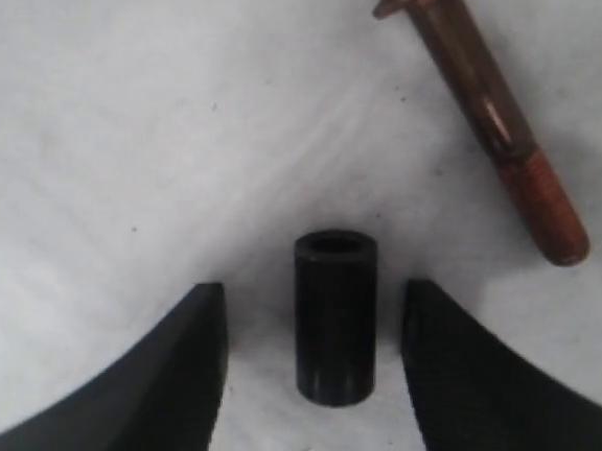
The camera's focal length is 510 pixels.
Compared to 4.1 cm, is the black sleeve wider? Answer in JSON. Answer: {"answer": false}
Give me a length estimate for the black sleeve. Use centimetres. Answer in JSON. Answer: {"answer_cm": 3.8}
Say the depth of the black sleeve. Use centimetres. Answer in JSON. Answer: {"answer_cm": 10.6}
Any idea how far the copper bolt located at (475, 107) is from the black sleeve located at (333, 332) in centimetres? Answer in JSON. Answer: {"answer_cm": 5.4}
